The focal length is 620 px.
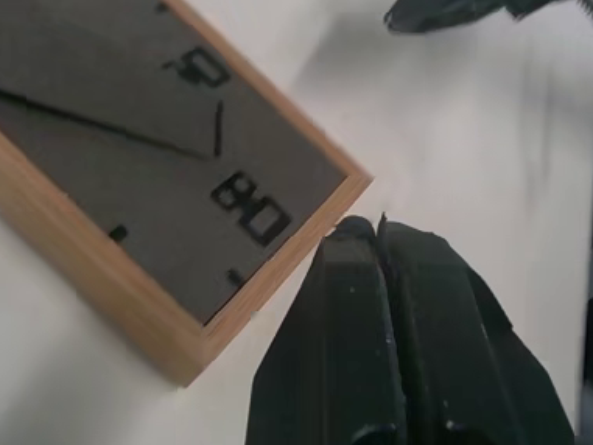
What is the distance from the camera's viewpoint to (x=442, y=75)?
347 millimetres

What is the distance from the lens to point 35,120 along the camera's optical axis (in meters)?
0.19

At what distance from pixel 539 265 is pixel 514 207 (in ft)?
0.11

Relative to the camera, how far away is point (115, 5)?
0.761ft

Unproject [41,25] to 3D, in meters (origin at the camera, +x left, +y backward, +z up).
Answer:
(0.083, -0.200, 0.064)

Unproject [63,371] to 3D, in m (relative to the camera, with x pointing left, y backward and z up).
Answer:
(0.066, -0.179, -0.042)

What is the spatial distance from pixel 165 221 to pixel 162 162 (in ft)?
0.07

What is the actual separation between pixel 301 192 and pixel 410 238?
14.2 cm

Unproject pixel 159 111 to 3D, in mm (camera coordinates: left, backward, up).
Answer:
(46, -208, 38)

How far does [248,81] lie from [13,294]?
11.7 centimetres

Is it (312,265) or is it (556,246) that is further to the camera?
(556,246)

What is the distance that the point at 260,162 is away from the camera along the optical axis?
0.737ft

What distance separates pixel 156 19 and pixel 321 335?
204mm

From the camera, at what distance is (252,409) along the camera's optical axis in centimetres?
6.7

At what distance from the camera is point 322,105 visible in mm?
287

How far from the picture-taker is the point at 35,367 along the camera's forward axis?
0.579 ft

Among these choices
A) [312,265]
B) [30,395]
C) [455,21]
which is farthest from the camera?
[455,21]

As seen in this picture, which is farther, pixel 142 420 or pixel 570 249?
pixel 570 249

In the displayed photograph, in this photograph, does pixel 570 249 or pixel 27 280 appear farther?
pixel 570 249

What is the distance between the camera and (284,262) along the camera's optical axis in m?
0.21

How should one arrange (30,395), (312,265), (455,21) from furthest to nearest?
(455,21)
(30,395)
(312,265)

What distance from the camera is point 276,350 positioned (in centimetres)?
7.1

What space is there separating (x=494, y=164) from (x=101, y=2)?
0.696 ft
